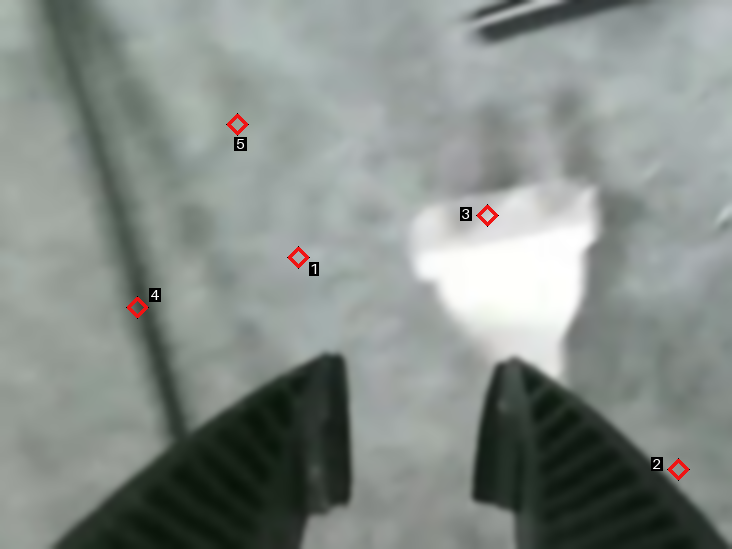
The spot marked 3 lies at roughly 14.1 cm from the camera.
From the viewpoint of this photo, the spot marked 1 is 15.2 cm away.
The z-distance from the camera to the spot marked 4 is 16.4 cm.
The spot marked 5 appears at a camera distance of 14.2 cm.
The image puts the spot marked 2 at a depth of 15.7 cm.
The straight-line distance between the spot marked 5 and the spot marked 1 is 2.3 cm.
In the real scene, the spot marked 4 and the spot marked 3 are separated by 6.1 cm, point to point.
